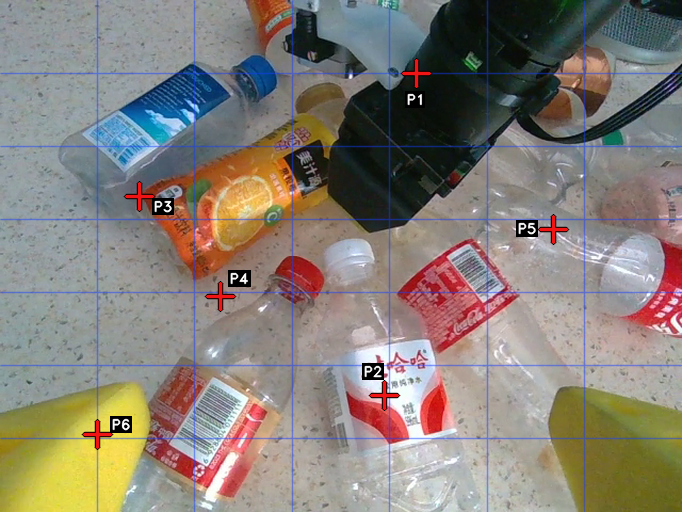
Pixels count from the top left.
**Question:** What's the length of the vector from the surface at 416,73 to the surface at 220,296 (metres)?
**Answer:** 0.182 meters

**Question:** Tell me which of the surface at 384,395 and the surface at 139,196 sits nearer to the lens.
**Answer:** the surface at 384,395

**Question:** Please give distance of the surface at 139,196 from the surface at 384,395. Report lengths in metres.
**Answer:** 0.177 meters

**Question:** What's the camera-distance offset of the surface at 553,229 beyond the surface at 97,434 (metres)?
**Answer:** 0.240 meters

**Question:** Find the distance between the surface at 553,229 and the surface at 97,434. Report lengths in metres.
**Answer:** 0.323 meters

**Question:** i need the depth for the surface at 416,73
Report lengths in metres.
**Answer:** 0.197 meters

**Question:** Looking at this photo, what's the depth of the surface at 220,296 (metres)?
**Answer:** 0.278 meters

